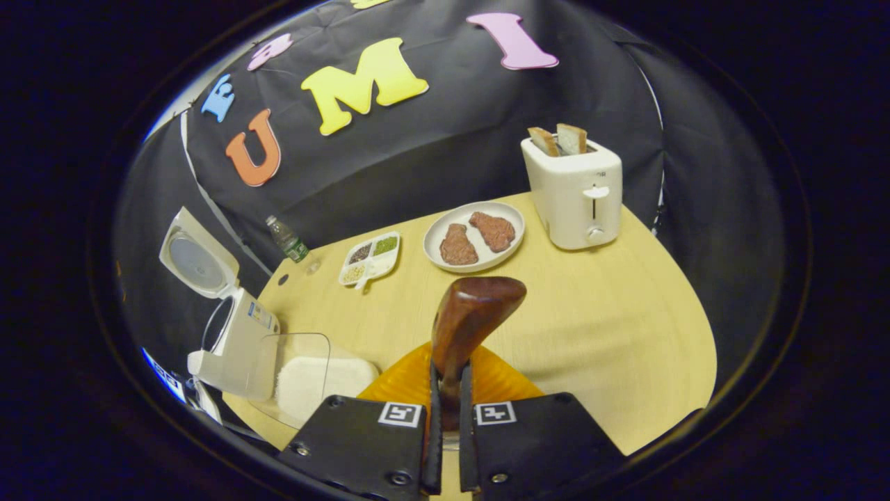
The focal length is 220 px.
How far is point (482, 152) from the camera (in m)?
0.53
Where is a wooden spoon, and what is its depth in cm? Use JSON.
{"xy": [483, 298], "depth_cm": 7.8}
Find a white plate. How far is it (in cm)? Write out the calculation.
Pixel: (496, 209)
Edges: (424, 252), (524, 222)
Apparent span = √((524 - 424)² + (252 - 222)²) = 104 px
Real span ≈ 19.9 cm
Distance from the camera = focal length · real span / apparent span = 220 · 19.9 / 104 = 42.1 cm
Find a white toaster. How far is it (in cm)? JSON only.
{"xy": [573, 179], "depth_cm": 23.0}
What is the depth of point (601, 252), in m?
0.29
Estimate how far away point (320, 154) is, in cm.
55.1
